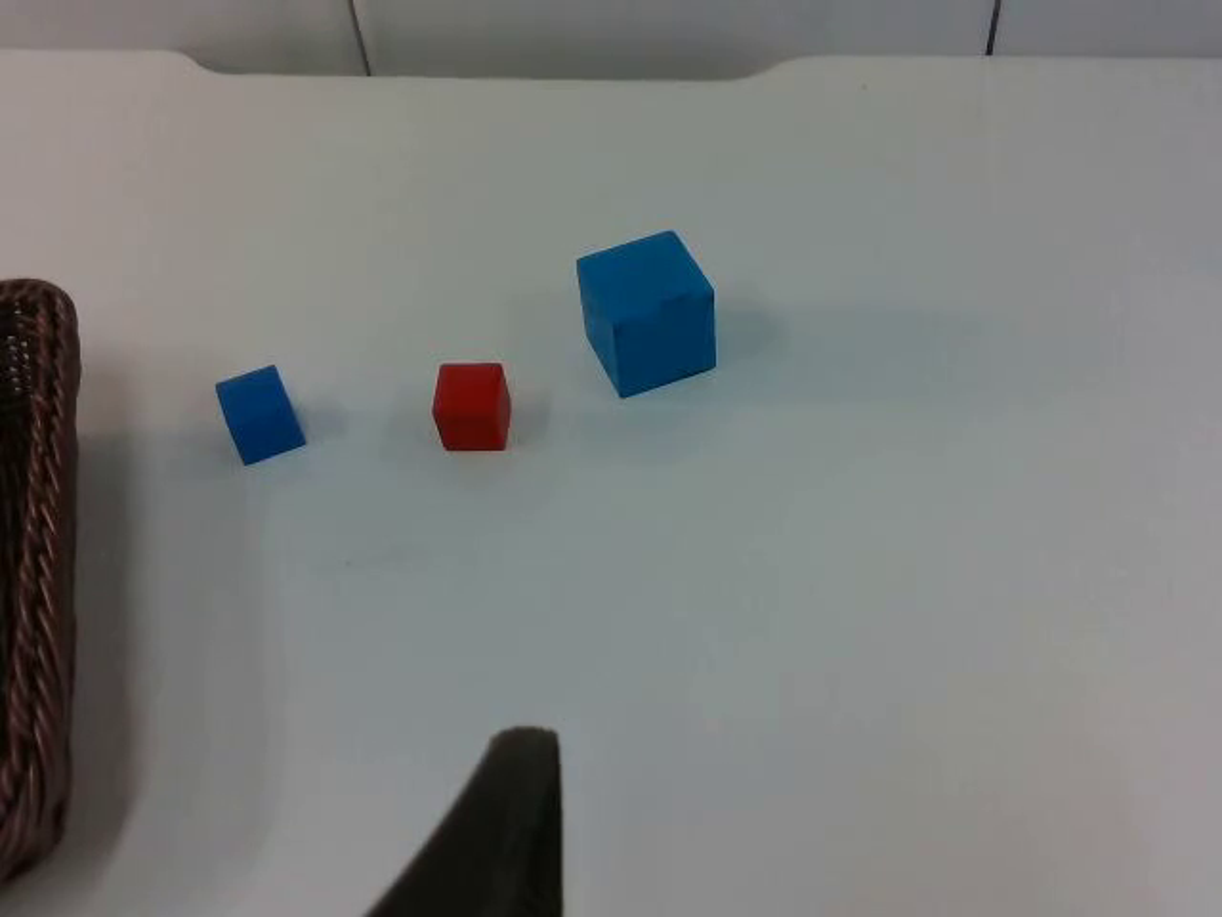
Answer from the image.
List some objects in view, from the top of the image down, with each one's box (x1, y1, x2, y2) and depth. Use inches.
1. blue cube: [577, 231, 716, 397]; 20.1 in
2. red cube: [433, 363, 512, 451]; 20.2 in
3. blue cube: [216, 365, 306, 464]; 20.7 in

